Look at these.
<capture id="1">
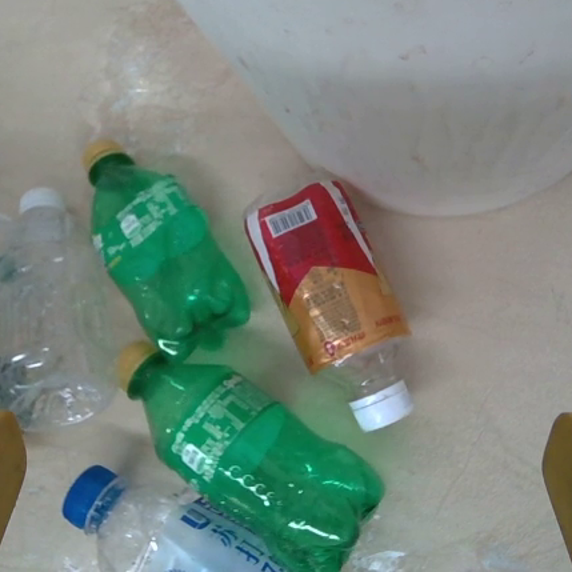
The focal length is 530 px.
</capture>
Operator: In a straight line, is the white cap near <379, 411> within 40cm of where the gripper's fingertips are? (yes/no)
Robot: yes
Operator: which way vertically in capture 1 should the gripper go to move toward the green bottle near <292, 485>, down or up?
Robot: down
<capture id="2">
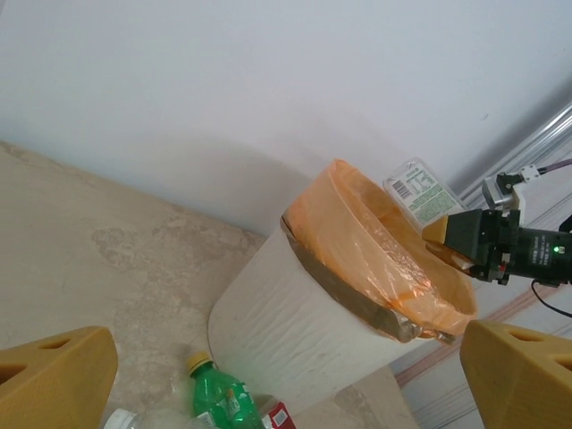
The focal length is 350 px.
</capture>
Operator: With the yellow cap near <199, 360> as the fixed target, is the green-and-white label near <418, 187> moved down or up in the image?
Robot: down
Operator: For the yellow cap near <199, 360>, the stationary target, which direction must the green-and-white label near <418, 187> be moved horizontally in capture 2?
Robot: left
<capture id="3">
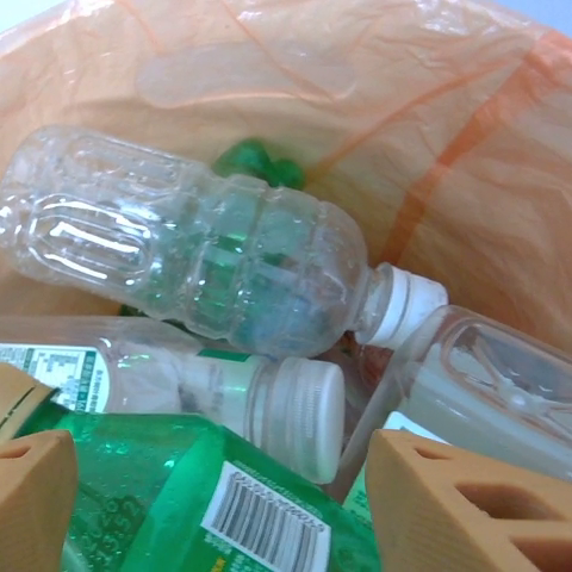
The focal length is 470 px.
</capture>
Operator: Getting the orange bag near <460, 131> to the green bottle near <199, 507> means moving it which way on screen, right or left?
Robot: left
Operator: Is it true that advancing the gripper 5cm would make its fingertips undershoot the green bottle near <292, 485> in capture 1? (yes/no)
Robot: yes
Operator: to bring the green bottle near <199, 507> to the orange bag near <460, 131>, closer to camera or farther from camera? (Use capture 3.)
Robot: farther
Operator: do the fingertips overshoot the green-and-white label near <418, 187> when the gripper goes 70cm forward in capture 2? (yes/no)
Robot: yes
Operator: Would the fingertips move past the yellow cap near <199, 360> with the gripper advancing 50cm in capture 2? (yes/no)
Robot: yes
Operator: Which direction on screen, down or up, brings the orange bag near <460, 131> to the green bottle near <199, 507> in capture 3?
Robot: down
